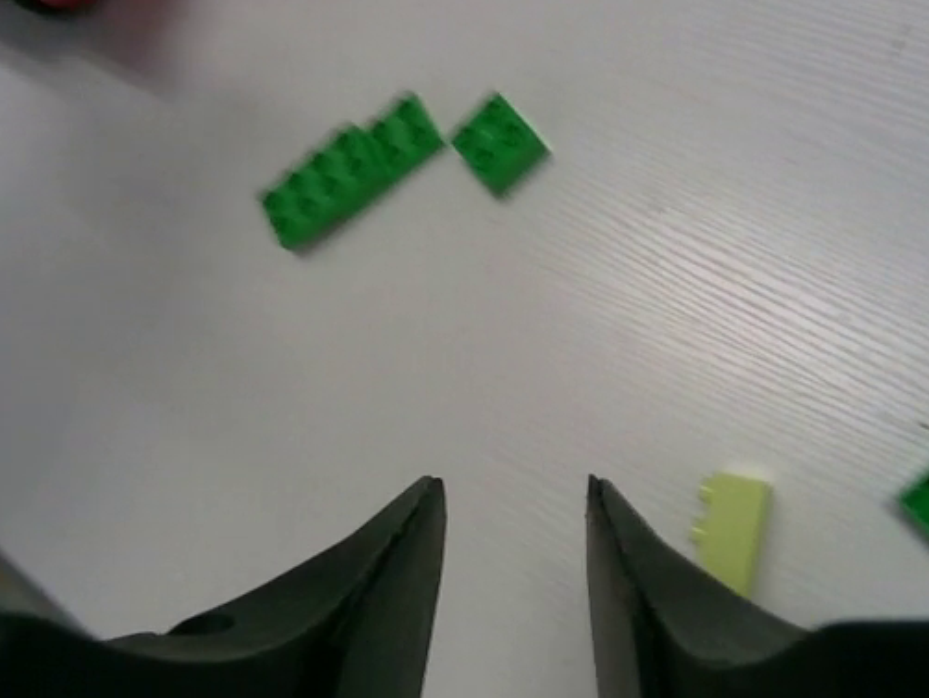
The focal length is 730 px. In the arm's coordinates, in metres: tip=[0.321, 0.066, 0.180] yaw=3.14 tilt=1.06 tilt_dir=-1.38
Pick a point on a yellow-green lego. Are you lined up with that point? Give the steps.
Yellow-green lego: pixel (726, 534)
Going straight down, the gripper lands at: (658, 507)
Error right in the image ≈ 0.030 m
Error up in the image ≈ -0.010 m
Image right, in the arm's axes = (cos(yaw), sin(yaw)) = (cos(3.14), sin(3.14)) = (-1.000, 0.002)
Image up, in the arm's axes = (-sin(yaw), cos(yaw)) = (-0.002, -1.000)
Move = error right × image right + error up × image up = 0.030 × (-1.000, 0.002) + (-0.010) × (-0.002, -1.000) = (-0.030, 0.010) m
Goal = tip + move = (0.321, 0.066) + (-0.030, 0.010) = (0.291, 0.076) m
Distance to move = √((-0.030)² + 0.010²) = 0.032 m
Lined up (within 0.02 m)? 0.032 ≥ 0.02, so no
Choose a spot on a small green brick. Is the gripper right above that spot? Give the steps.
Small green brick: pixel (500, 149)
Going straight down, the gripper lands at: (658, 507)
Error right in the image ≈ -0.063 m
Error up in the image ≈ 0.157 m
Image right, in the arm's axes = (cos(yaw), sin(yaw)) = (cos(3.14), sin(3.14)) = (-1.000, 0.002)
Image up, in the arm's axes = (-sin(yaw), cos(yaw)) = (-0.002, -1.000)
Move = error right × image right + error up × image up = -0.063 × (-1.000, 0.002) + 0.157 × (-0.002, -1.000) = (0.063, -0.157) m
Goal = tip + move = (0.321, 0.066) + (0.063, -0.157) = (0.384, -0.091) m
Distance to move = √(0.063² + (-0.157)²) = 0.169 m
Lined up (within 0.02 m)? 0.169 ≥ 0.02, so no
